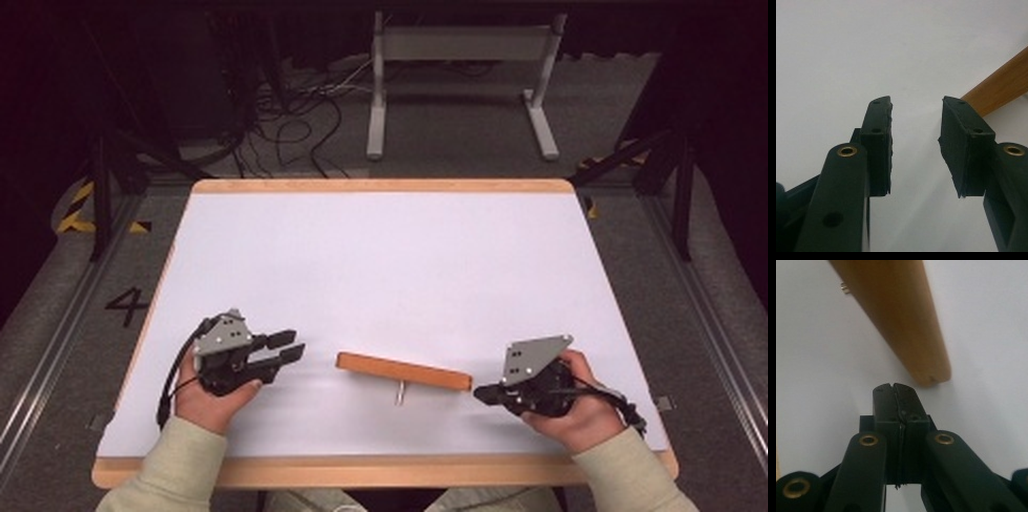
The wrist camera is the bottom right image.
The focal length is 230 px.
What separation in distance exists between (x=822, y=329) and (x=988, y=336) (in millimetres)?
122

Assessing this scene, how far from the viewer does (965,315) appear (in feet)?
0.599

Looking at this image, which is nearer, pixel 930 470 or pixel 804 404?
pixel 930 470

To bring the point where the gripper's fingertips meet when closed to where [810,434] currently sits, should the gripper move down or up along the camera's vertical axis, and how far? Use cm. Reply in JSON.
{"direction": "down", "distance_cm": 2.3}

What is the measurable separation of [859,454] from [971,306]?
16.3 centimetres

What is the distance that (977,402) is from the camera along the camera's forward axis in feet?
0.513

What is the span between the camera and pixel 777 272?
17.0 centimetres

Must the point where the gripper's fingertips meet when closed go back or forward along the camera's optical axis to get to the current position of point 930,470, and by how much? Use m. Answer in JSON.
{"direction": "back", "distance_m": 0.045}

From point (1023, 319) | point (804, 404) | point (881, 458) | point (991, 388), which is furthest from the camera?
point (1023, 319)

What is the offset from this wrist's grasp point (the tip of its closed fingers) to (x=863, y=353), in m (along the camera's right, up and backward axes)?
(-0.021, 0.029, -0.044)

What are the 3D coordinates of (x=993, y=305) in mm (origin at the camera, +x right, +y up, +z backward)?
(71, 64, -191)

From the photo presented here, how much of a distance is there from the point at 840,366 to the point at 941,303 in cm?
9.4

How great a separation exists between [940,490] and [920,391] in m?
0.086

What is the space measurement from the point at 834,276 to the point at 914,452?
6.30 inches

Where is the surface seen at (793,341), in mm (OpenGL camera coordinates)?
(-75, 31, -150)

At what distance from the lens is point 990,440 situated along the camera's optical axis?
14.8 cm

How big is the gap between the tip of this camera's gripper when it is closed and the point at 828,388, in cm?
5.1

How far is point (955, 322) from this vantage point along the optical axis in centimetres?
17.8

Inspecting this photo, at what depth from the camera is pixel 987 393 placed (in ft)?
0.524

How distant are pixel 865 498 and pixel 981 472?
0.029 metres

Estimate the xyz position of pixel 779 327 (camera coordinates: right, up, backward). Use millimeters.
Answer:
(-87, 42, -152)

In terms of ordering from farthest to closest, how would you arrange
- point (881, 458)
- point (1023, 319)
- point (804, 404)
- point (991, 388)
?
point (1023, 319) > point (991, 388) > point (804, 404) > point (881, 458)

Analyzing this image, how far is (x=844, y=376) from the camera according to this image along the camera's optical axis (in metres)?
0.147

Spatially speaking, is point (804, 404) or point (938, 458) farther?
point (804, 404)

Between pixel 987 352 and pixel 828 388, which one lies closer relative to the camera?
pixel 828 388

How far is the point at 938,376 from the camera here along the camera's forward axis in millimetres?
131

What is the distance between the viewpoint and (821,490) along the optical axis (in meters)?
0.051
